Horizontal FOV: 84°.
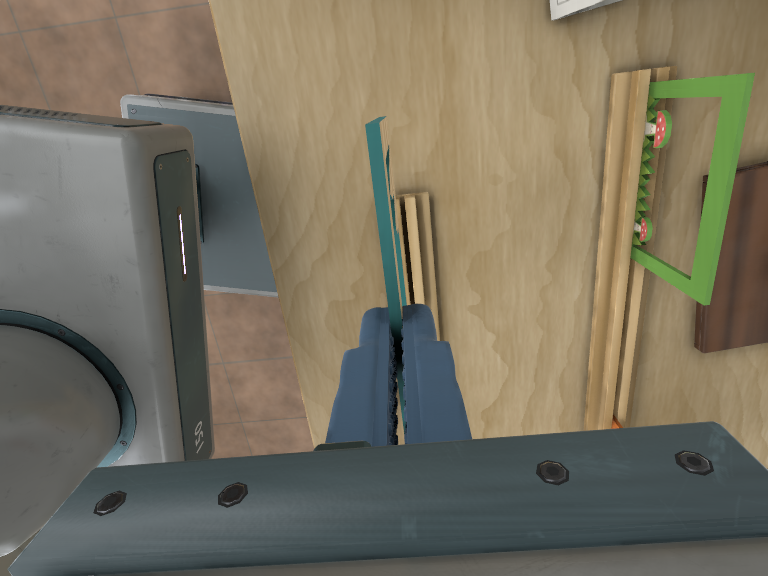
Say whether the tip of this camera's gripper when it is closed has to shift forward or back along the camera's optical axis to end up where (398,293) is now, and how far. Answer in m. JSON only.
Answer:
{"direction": "back", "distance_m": 0.022}

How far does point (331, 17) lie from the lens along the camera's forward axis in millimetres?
348

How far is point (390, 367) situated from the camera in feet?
0.407

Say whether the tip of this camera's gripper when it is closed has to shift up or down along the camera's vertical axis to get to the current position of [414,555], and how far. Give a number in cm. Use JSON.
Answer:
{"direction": "down", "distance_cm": 2.1}

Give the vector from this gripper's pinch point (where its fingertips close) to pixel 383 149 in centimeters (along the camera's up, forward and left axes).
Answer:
(5.8, -3.2, 0.6)

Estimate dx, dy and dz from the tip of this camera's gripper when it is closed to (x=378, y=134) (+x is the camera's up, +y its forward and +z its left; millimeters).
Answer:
(59, -41, 7)

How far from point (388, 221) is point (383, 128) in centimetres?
4.1

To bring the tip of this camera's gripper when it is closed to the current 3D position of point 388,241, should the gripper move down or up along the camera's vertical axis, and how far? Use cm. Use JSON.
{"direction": "up", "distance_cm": 3.0}

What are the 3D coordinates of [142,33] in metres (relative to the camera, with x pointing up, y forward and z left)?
(0.630, 1.059, 0.598)

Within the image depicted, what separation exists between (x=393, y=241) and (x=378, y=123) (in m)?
0.036

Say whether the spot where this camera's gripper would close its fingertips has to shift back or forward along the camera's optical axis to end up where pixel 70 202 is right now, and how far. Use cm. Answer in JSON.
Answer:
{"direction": "forward", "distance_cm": 12.4}

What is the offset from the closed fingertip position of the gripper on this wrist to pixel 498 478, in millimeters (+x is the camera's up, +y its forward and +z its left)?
(-14, -97, -12)

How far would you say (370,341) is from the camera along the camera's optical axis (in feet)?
0.445

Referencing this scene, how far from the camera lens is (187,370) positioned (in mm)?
379

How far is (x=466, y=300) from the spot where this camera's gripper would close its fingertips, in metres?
0.293

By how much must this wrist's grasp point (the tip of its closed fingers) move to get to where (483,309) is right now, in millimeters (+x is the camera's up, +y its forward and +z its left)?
(-7, 285, -99)

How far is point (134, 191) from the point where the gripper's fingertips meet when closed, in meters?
0.224

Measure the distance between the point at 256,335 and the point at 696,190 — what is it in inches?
48.88

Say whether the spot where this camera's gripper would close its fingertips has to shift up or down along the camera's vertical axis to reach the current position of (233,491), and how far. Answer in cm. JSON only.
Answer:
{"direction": "down", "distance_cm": 1.7}

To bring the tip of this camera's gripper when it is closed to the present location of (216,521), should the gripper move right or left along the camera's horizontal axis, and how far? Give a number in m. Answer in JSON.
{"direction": "left", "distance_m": 0.031}
